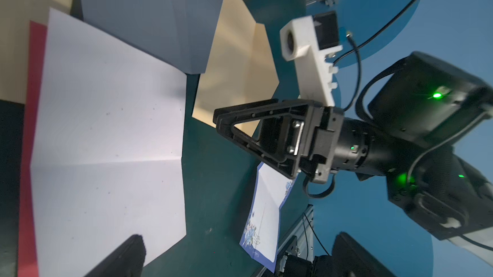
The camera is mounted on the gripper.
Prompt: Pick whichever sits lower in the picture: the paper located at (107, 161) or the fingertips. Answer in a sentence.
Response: In the picture, the fingertips appear lower than the paper located at (107, 161).

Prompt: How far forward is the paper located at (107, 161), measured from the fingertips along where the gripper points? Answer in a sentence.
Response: The forward distance from the fingertips along the gripper's pointing direction to the paper located at (107, 161) is 65 millimetres.

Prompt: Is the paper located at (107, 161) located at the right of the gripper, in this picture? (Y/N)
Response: N.

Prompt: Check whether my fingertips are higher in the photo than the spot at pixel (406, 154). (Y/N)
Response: N.

